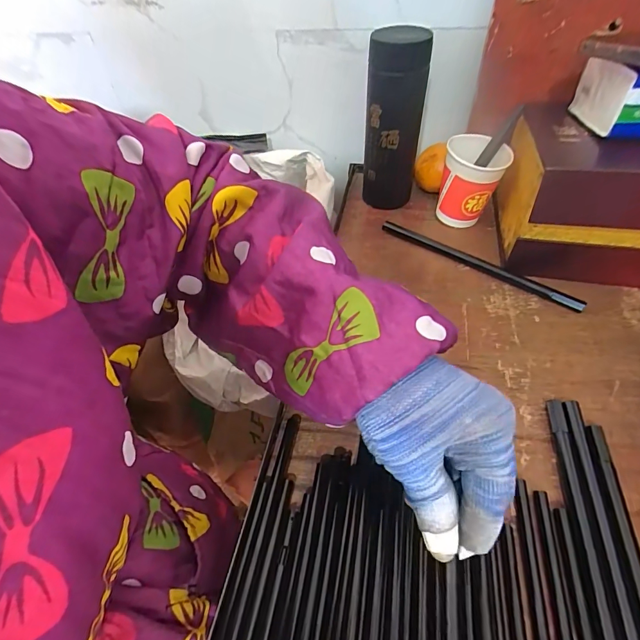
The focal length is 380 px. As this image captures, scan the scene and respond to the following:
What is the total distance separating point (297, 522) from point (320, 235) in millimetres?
195

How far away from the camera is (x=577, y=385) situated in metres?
0.327

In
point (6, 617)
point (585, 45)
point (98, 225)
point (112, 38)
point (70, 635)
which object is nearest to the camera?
point (6, 617)

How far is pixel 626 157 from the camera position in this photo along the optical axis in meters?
0.355

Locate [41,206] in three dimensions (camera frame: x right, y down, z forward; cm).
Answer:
(-13.2, -5.4, 17.9)

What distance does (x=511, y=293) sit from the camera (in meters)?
0.399

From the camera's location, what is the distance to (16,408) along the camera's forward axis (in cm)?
13.9

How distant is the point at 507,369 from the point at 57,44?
0.698m

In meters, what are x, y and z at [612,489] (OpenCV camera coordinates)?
(0.210, 0.122, 0.270)

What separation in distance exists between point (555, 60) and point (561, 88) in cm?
2.9

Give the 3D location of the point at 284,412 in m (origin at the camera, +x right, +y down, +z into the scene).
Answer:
(-0.030, 0.078, 0.318)

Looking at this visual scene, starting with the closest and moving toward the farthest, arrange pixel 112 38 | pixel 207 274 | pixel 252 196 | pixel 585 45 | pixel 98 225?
pixel 98 225 < pixel 252 196 < pixel 207 274 < pixel 585 45 < pixel 112 38

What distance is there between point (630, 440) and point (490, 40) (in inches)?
17.09

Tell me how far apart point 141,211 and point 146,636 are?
0.886 ft

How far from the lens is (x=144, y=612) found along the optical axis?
25.4cm

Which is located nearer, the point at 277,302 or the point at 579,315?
the point at 277,302

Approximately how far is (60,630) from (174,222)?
201 mm

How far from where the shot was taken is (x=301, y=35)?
463 millimetres

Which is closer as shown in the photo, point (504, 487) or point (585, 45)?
point (504, 487)

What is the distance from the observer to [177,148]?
0.798 ft

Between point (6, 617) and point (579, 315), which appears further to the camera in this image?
point (579, 315)

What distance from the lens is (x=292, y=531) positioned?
0.840ft

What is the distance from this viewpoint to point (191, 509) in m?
0.319
